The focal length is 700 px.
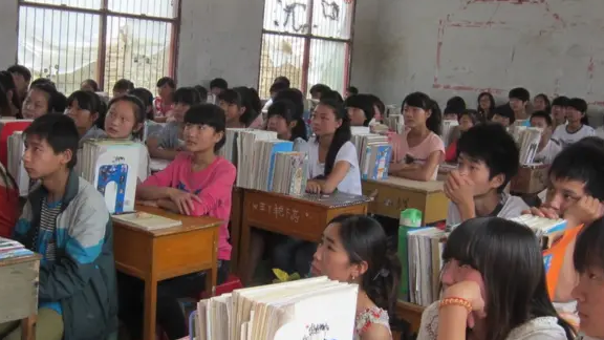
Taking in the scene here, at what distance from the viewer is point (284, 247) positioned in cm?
399

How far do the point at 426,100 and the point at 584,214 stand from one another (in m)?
2.69

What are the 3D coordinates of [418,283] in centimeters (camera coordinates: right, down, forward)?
(37, 36, 223)

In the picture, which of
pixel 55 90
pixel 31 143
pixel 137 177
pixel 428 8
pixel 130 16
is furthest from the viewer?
pixel 428 8

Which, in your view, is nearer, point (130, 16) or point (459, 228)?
point (459, 228)

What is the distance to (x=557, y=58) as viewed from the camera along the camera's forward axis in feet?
28.7

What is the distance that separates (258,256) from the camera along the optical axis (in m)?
4.13

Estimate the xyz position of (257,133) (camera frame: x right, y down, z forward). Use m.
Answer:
(-0.26, -0.21, 4.03)

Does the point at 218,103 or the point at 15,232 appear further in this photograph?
the point at 218,103

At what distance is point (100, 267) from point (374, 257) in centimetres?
108

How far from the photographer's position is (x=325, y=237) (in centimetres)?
208

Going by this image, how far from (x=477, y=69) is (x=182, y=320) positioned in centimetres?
731

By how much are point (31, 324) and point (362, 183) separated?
104 inches

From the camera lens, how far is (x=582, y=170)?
2.34 meters

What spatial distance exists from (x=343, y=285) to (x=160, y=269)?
5.94 feet

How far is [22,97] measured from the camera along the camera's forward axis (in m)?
5.95

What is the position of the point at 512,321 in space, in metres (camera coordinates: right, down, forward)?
(0.45, 0.33, 1.51)

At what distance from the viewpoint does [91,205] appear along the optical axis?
2.51 meters

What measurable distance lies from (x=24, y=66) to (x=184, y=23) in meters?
1.93

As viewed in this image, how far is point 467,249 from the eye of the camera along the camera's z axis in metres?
1.51

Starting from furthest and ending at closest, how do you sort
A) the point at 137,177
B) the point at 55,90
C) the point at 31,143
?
the point at 55,90 → the point at 137,177 → the point at 31,143

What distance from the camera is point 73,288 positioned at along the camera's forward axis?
7.96 ft

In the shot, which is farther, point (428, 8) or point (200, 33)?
point (428, 8)
